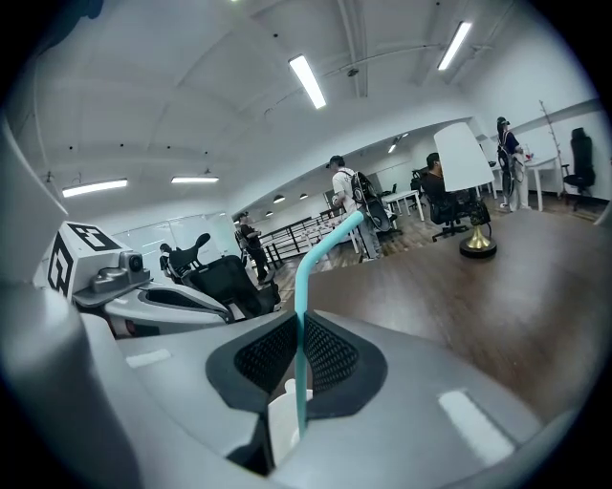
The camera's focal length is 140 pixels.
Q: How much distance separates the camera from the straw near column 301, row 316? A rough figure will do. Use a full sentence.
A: The straw near column 301, row 316 has a depth from the camera of 10 cm.
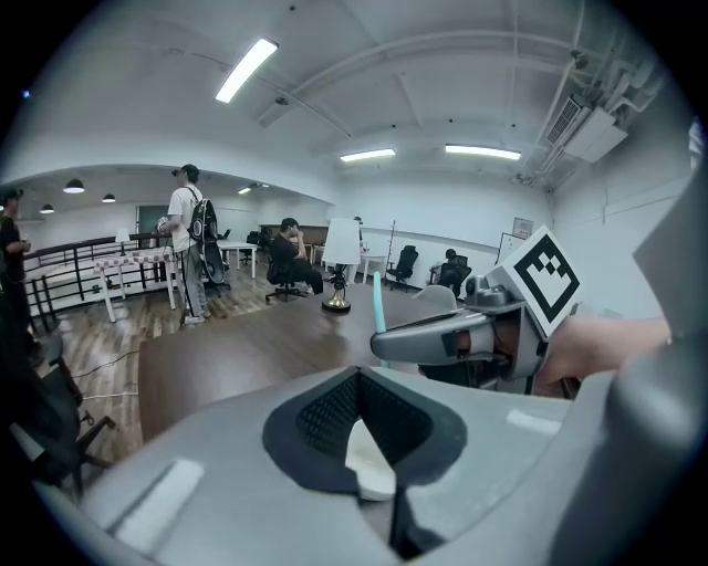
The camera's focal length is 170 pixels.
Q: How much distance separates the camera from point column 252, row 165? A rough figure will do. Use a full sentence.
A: Point column 252, row 165 has a depth from the camera of 267 cm.
